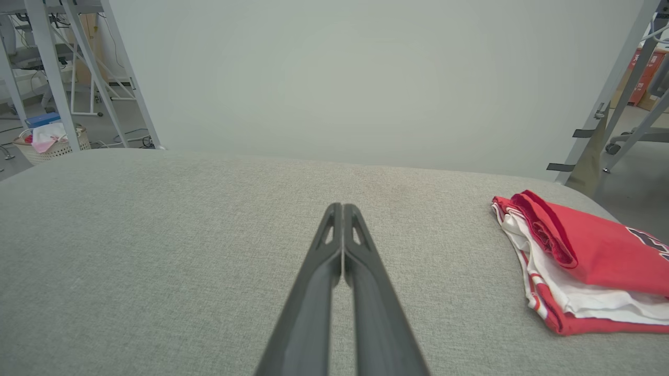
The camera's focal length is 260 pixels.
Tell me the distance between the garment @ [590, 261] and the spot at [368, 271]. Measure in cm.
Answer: That's roughly 28.3cm.
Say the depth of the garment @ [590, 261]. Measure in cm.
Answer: It's roughly 23.0cm from the lens.
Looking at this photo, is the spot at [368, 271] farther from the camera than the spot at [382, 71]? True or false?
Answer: false
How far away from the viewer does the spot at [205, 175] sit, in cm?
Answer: 42.1cm, roughly.
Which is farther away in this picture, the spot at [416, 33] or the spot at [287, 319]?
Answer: The spot at [416, 33] is more distant.
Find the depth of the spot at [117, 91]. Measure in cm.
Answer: Approximately 246.4cm.
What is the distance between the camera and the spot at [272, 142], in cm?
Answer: About 75.4cm.
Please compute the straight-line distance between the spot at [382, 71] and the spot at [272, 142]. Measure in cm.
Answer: Just about 36.2cm.
